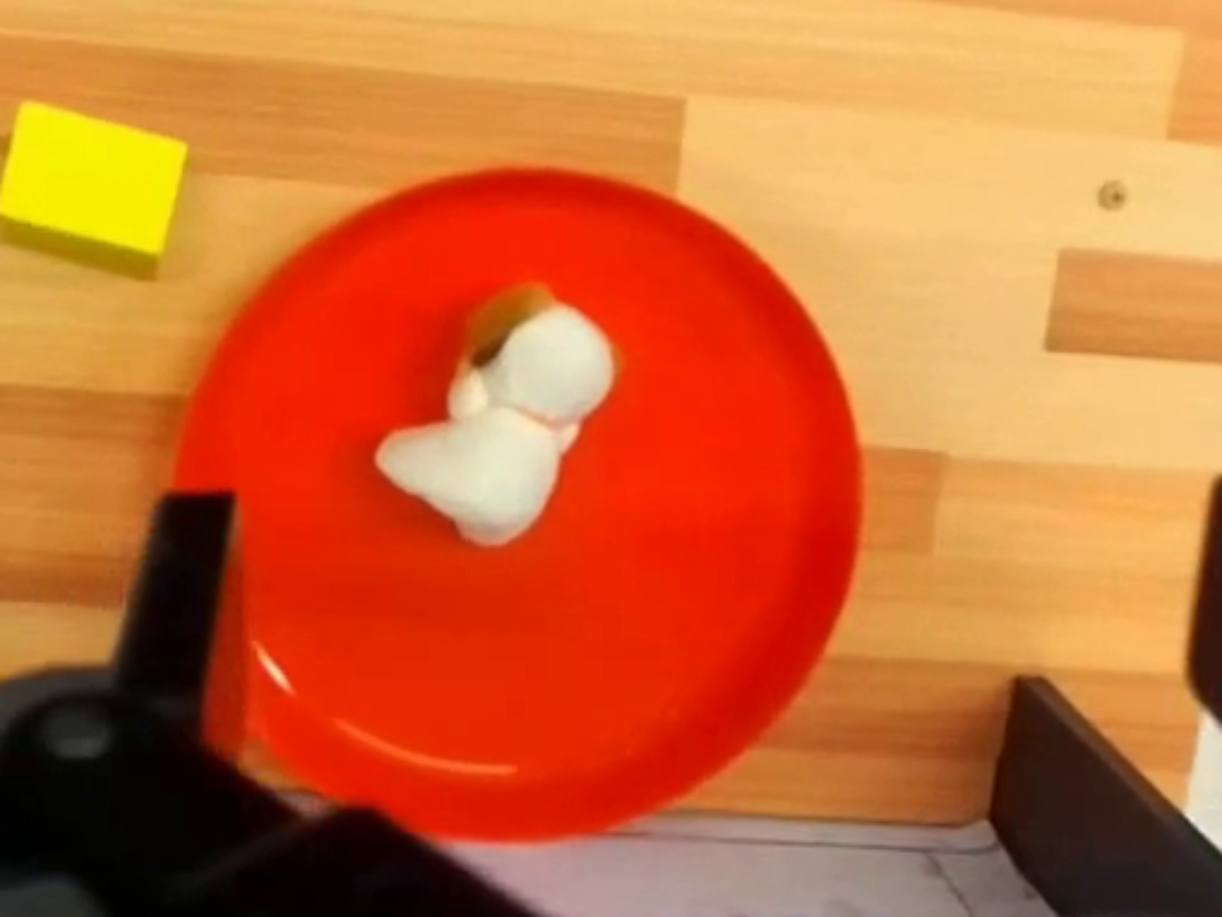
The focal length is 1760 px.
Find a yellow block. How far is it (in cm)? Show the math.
Location: (94, 178)
Opposite edges: (2, 167), (174, 213)
Apparent span = √((174 - 2)² + (213 - 167)²) = 178 px
Actual span ≈ 4.3 cm
Distance from the camera = focal length × actual span / apparent span = 1760 × 4.3 / 178 = 42.5 cm
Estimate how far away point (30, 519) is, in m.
0.48
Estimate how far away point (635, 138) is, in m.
0.47
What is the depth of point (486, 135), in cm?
47.1
